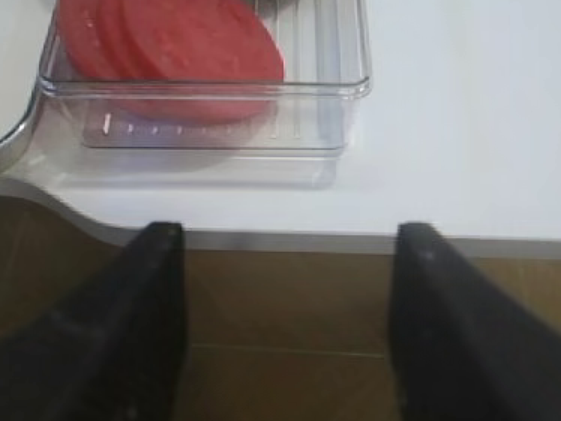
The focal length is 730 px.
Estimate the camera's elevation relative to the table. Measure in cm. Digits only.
27.0
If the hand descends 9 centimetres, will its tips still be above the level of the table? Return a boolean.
true
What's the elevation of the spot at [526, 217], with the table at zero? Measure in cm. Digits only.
0.0
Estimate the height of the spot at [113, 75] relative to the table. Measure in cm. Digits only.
4.3
